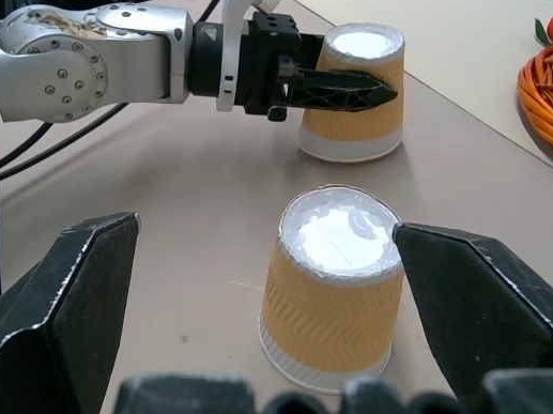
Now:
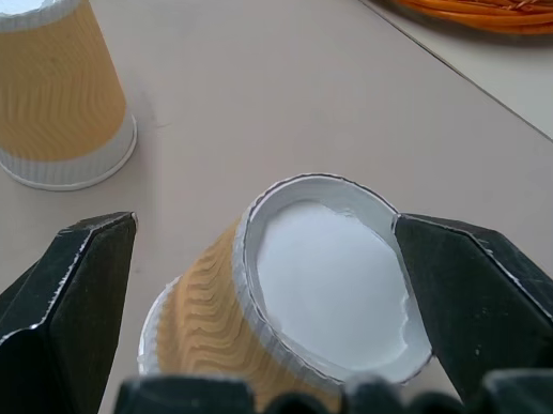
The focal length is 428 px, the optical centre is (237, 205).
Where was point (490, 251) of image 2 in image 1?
on the gripper
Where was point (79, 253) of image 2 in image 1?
on the gripper
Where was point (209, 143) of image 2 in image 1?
hidden
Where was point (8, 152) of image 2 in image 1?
[286, 355]
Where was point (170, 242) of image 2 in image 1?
out of view
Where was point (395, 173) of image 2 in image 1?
out of view
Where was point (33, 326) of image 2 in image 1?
on the gripper
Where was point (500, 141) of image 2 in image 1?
out of view
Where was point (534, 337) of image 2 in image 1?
on the gripper
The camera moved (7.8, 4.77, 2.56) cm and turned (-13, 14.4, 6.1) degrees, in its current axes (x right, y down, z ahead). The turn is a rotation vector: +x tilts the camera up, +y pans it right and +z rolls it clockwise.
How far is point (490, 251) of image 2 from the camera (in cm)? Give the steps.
Match in image 1: it moves with the camera, so can't triangulate
Depth by eye ≈ 7.2 cm
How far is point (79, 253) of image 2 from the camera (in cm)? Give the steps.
Match in image 1: it moves with the camera, so can't triangulate
Depth by eye ≈ 7.0 cm
